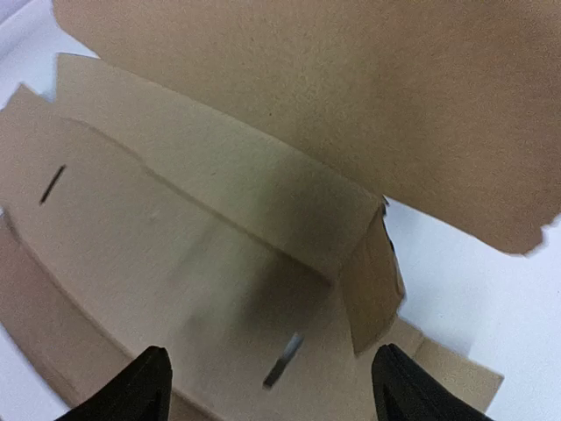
the spot at pixel (507, 42) range from camera: 4 cm
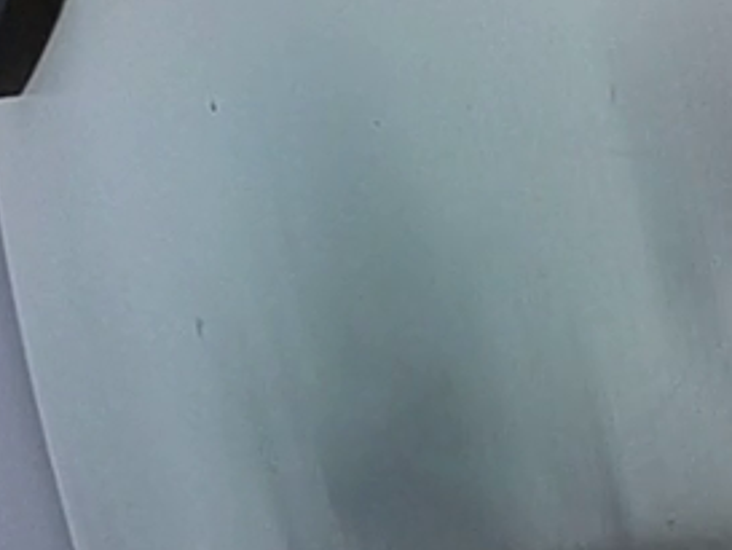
the spot at pixel (518, 132) range from camera: 20 cm
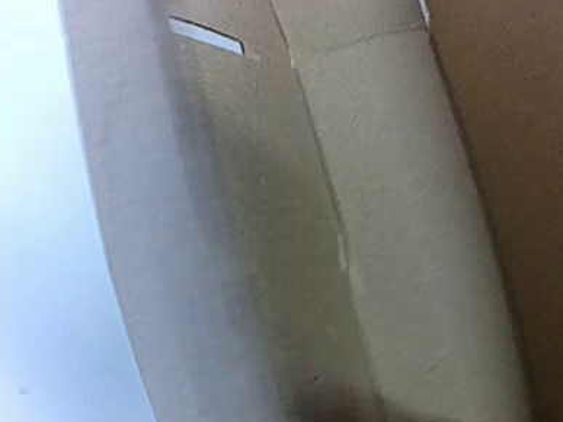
the spot at pixel (99, 326) range from camera: 19 cm
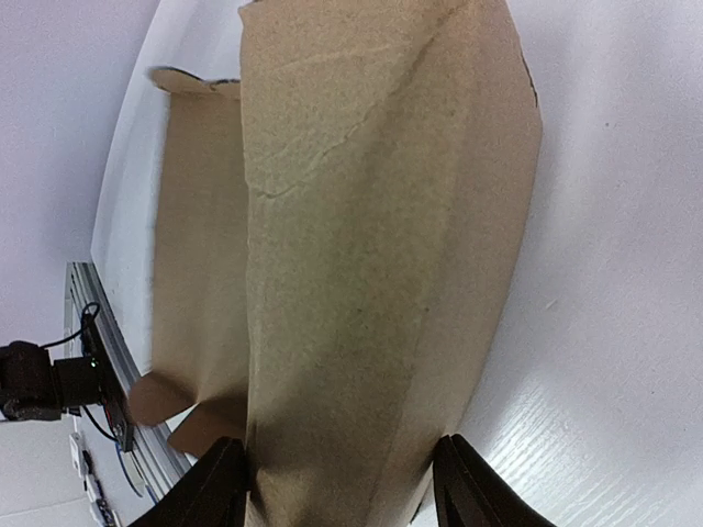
the spot at pixel (78, 317) range from camera: 48 cm
